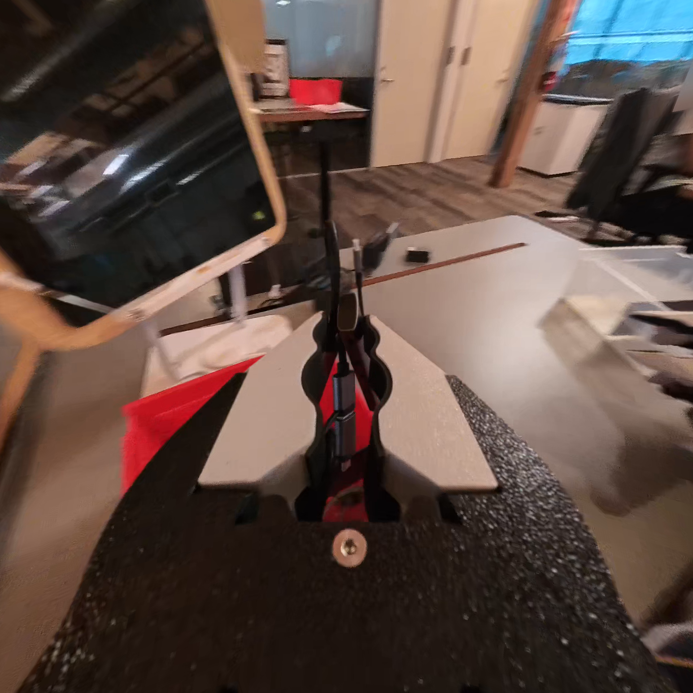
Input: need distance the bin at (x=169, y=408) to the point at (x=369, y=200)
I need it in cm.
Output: 325 centimetres
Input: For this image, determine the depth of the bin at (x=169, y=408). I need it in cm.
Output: 31 centimetres
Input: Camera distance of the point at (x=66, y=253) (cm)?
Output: 25 centimetres
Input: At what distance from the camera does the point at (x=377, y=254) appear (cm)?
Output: 66 centimetres
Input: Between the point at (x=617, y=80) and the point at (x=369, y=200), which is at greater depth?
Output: the point at (x=617, y=80)
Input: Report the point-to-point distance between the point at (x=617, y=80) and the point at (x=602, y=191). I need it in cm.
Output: 380 centimetres
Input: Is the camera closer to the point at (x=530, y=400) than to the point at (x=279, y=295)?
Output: yes
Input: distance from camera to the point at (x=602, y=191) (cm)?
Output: 173 centimetres
